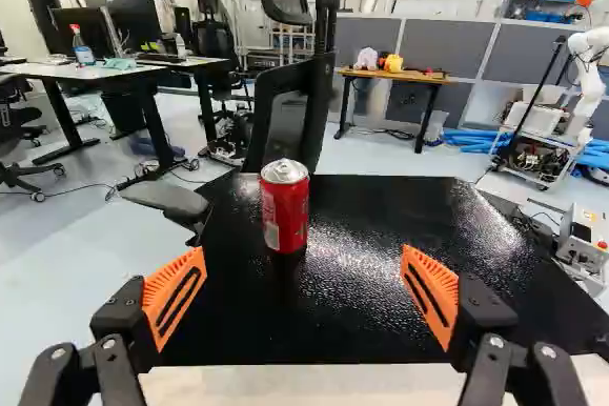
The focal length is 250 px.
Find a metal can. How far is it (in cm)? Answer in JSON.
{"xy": [285, 215], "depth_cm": 28.0}
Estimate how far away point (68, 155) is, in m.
2.361
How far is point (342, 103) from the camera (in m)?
2.964
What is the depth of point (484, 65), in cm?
244.1
